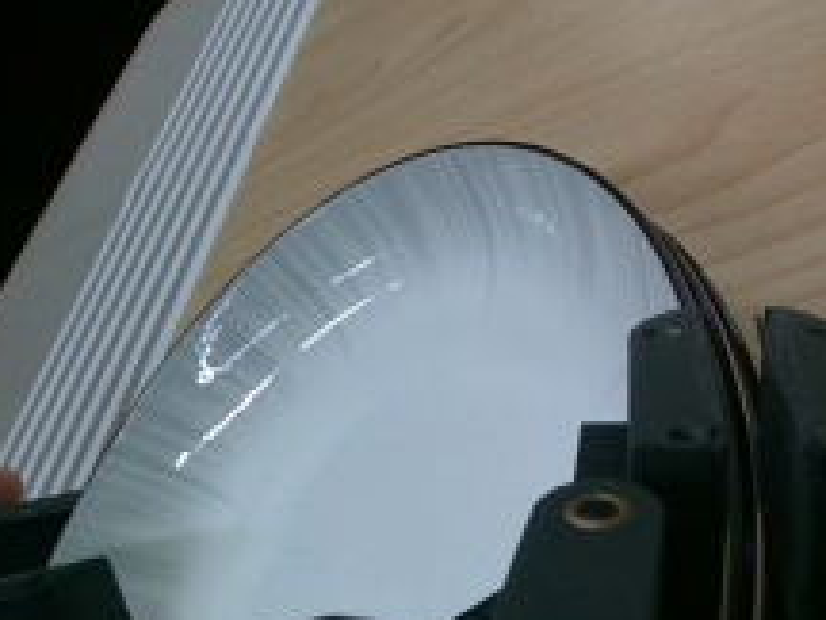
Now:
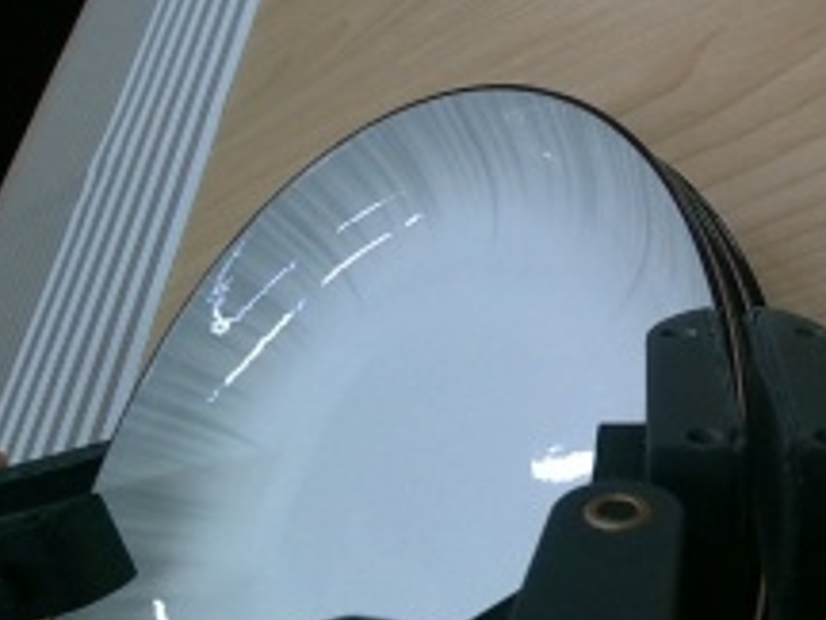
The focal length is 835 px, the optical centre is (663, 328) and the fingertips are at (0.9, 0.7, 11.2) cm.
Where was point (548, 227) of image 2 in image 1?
[544, 294]
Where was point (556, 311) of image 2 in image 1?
[546, 391]
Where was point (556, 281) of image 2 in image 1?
[548, 358]
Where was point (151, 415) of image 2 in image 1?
[127, 467]
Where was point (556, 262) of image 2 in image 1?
[549, 337]
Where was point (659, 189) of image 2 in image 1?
[654, 261]
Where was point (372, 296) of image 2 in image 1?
[364, 354]
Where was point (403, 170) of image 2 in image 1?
[401, 224]
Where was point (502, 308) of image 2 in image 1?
[492, 381]
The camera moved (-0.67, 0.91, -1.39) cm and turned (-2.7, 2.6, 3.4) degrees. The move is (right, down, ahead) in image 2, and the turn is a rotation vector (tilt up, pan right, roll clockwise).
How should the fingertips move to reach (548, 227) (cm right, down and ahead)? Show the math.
Match in image 1: (544, 294)
Lens distortion: small
Corrected for the turn = (544, 294) rotated by (2.7, -2.6, -3.4) degrees = (502, 262)
Parallax in x = 502 - 548 = -46 px
Pixels from centre = 502 - 663 = -161 px
Depth = (focal length · move right - pixels from centre · move ahead) / parallax = (835 · (-0.67) - (-161) · (-1.39)) / (-46) = (-559.45 - 223.79) / (-46) = -783.24 / (-46) = 17.0 cm
Right of the camera = (x - centre x) · depth / focal length = (548 - 663) · 17.0 / 835 = -2.3 cm
Down from the camera = (y - centre y) · depth / focal length = (227 - 328) · 17.0 / 835 = -2.1 cm
Offset = (right, down, depth) - fingertips = (-2.3, -2.1, 17.0) - (0.9, 0.7, 11.2) = (-3.2, -2.8, 5.8) cm
Between the fingers? no
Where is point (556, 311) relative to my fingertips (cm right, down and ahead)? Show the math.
Match in image 1: (546, 391)
Lens distortion: small
Corrected for the turn = (546, 391) rotated by (2.7, -2.6, -3.4) degrees = (510, 360)
Parallax in y = 360 - 311 = 49 px
Pixels from centre = 360 - 328 = 32 px
Depth = (focal length · move down - pixels from centre · move ahead) / parallax = (835 · 0.91 - 32 · (-1.39)) / 49 = (759.85 - (-44.48)) / 49 = 804.33 / 49 = 16.4 cm
Right of the camera = (x - centre x) · depth / focal length = (556 - 663) · 16.4 / 835 = -2.1 cm
Down from the camera = (y - centre y) · depth / focal length = (311 - 328) · 16.4 / 835 = -0.3 cm
Offset = (right, down, depth) - fingertips = (-2.1, -0.3, 16.4) - (0.9, 0.7, 11.2) = (-3.0, -1.0, 5.2) cm
Between the fingers? no
